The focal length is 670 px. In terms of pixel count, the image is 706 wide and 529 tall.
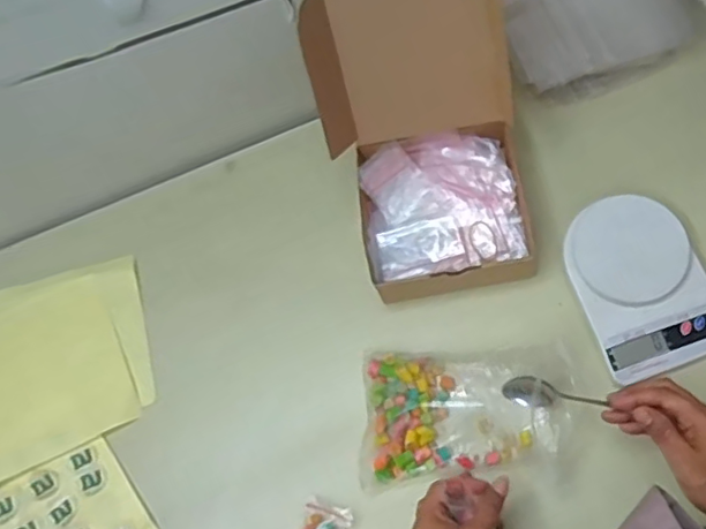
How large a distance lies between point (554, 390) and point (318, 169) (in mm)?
355

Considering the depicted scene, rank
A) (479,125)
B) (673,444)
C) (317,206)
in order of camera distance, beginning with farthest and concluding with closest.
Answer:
1. (317,206)
2. (479,125)
3. (673,444)

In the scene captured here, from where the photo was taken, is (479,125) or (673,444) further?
(479,125)

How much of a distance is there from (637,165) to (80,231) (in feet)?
2.054

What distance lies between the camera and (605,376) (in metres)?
0.612

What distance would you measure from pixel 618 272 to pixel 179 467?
0.462m

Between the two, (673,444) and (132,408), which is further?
(132,408)

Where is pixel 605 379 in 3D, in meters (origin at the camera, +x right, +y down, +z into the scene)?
(0.244, 0.112, 0.611)

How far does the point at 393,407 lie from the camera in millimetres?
641

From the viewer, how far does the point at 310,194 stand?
0.760 m

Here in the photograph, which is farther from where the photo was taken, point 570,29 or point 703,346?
point 570,29

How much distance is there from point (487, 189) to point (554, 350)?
0.586 ft

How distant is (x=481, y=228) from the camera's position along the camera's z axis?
66.8 centimetres

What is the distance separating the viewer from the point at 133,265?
0.760m

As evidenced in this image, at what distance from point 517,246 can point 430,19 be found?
0.233 metres

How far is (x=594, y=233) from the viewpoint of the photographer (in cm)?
63.4

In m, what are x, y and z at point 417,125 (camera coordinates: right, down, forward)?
(0.069, -0.143, 0.686)

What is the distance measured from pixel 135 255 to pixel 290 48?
28.0cm

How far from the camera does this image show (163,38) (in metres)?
0.616

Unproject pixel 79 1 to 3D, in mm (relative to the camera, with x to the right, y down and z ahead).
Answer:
(-205, -205, 575)

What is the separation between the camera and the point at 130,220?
0.776 metres

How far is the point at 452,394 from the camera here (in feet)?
2.115

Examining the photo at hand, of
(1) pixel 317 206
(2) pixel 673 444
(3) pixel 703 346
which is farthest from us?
(1) pixel 317 206
